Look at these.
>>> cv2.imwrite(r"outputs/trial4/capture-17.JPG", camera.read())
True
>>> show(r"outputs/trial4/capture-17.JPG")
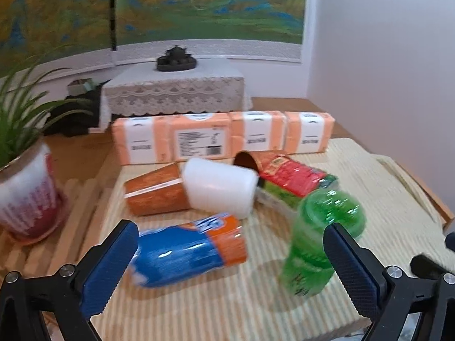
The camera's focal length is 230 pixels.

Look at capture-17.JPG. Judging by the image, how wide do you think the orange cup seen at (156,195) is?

0.061 m

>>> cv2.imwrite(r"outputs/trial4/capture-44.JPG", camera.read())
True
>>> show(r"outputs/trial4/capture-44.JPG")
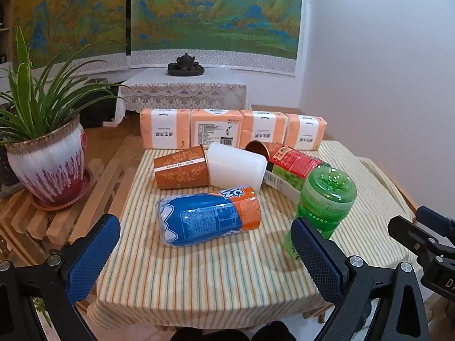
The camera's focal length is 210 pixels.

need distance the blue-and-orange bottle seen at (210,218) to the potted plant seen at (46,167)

0.258 m

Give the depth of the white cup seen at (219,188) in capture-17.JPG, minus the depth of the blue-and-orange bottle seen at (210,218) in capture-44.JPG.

0.059 m

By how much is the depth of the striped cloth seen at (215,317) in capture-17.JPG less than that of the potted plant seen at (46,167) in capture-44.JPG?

0.053 m

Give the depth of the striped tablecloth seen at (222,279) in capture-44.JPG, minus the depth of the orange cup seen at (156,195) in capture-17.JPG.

-0.076 m

